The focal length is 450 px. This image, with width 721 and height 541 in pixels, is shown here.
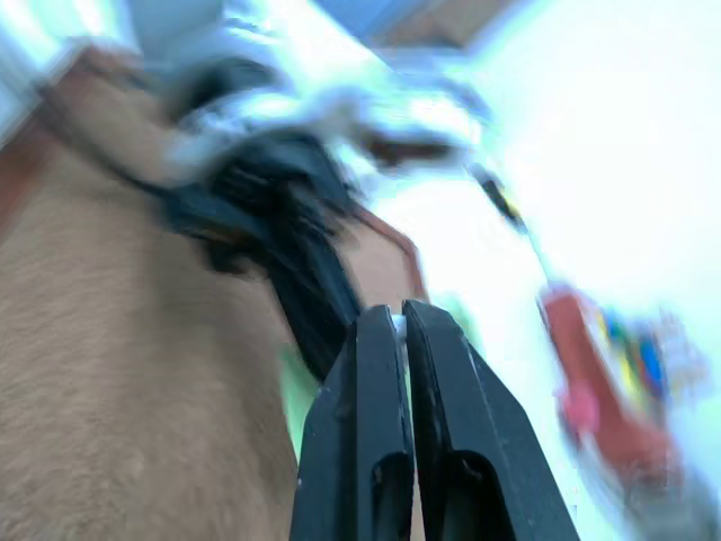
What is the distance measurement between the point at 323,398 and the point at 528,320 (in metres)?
0.566

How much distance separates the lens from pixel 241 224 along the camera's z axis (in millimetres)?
171

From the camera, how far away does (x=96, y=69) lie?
0.798ft

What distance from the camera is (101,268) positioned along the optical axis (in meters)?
0.191

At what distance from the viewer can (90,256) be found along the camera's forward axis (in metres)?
0.191

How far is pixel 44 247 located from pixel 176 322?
0.061m

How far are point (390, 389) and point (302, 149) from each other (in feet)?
0.378

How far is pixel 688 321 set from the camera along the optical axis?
62.2 centimetres

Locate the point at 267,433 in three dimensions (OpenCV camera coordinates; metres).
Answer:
(-0.040, 0.075, 0.205)

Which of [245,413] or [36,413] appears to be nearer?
[36,413]

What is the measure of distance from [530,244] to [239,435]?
707mm

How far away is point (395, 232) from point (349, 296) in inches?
10.65

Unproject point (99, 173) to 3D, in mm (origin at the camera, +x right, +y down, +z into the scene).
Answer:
(-124, -48, 215)

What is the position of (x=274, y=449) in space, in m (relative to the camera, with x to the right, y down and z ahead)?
(-0.037, 0.081, 0.204)

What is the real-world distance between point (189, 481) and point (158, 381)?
0.042 m

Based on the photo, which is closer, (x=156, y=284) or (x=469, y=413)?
(x=469, y=413)

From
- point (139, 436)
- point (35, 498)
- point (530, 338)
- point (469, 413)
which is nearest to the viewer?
point (469, 413)

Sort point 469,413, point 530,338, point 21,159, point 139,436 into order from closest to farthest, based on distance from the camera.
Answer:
point 469,413 → point 139,436 → point 21,159 → point 530,338

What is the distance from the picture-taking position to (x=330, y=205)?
0.523 feet

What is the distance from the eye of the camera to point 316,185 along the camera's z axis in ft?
0.523

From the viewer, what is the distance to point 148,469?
162 mm

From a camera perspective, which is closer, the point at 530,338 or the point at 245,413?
the point at 245,413

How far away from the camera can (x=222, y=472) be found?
0.594ft
